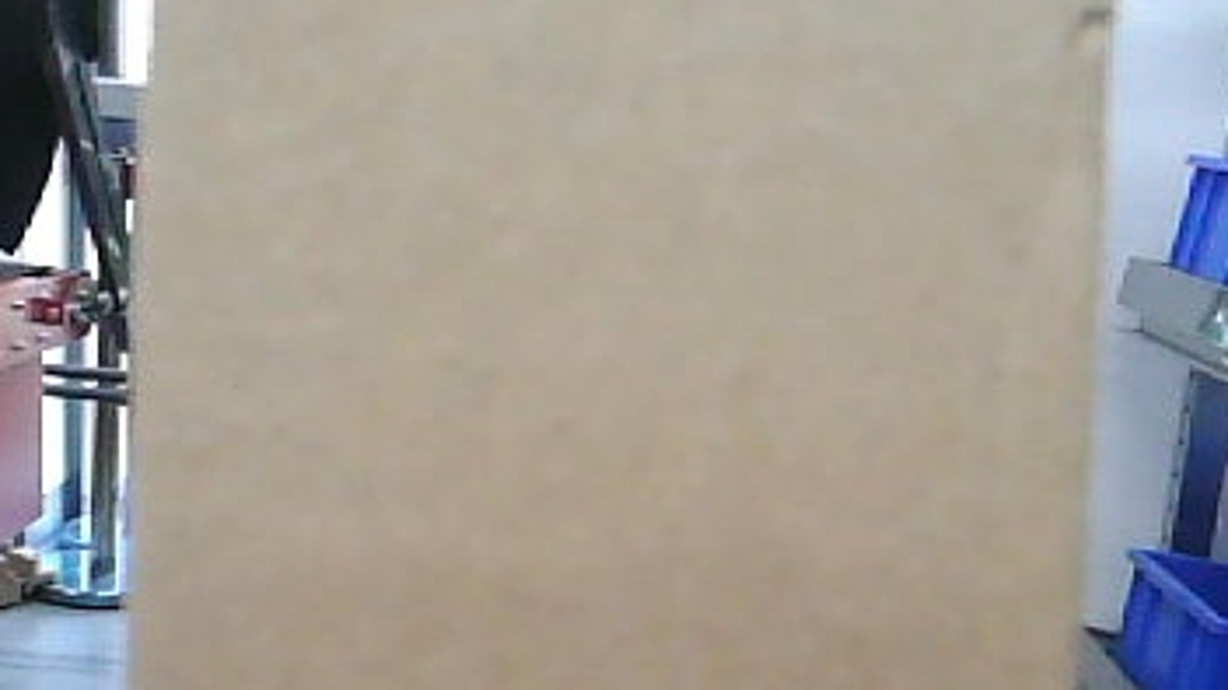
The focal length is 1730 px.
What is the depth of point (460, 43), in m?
0.079
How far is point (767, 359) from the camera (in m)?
0.079
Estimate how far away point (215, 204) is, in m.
0.079
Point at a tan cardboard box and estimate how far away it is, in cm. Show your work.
Location: (600, 597)
Opposite edges: (137, 537), (1077, 574)
Size in the image = √((1077 − 137)² + (574 − 537)²) = 941 px
Physical size ≈ 4.4 cm
Depth = focal length × physical size / size in the image = 1730 × 4.4 / 941 = 8.1 cm
